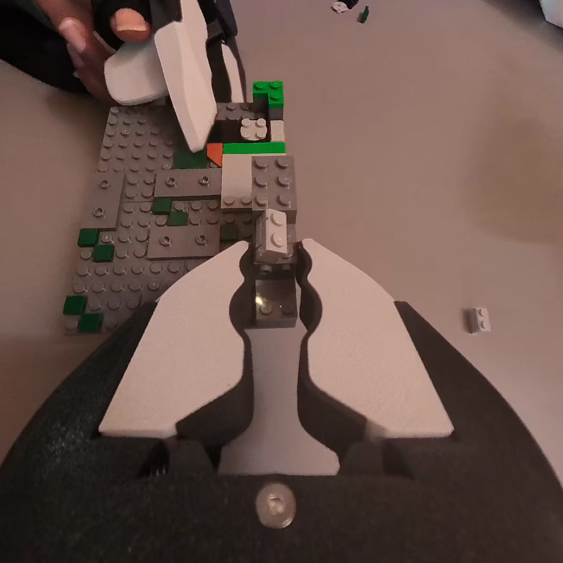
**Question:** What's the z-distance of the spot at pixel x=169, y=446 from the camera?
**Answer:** 6.3 cm

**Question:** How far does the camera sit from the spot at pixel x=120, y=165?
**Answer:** 16.6 cm

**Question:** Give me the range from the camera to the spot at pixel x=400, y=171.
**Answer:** 27.2 cm

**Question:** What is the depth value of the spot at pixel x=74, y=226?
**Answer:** 22.7 cm

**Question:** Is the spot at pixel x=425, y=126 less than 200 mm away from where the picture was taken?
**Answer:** No

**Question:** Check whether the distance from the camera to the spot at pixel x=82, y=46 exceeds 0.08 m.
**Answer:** Yes

